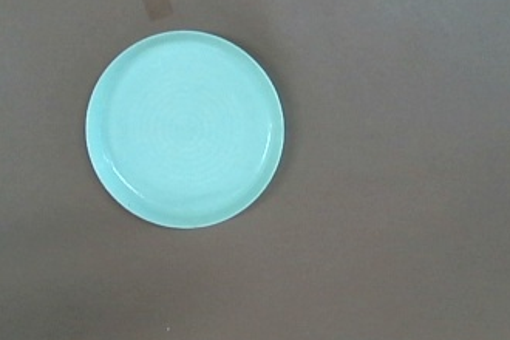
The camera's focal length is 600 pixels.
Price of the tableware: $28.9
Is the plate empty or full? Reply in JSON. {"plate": "empty"}
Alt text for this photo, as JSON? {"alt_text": "A round turquoise plate on a plain grey-brown surface, seen from above"}
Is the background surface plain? Yes, mostly plain
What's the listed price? $28.9
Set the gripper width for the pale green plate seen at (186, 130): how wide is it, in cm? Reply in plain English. Somewhere near 18.8 cm.
